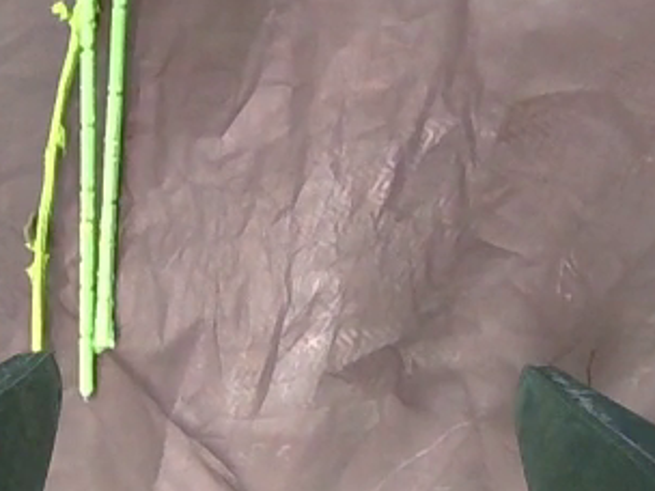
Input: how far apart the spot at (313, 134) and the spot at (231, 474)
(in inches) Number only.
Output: 4.6
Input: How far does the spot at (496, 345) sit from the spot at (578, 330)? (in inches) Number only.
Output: 1.0
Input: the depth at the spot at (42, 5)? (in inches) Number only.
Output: 12.7
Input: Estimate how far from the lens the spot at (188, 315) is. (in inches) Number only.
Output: 11.5
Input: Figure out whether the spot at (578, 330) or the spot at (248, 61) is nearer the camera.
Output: spot at (578, 330)
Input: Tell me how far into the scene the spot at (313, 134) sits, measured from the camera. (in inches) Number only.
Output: 11.0
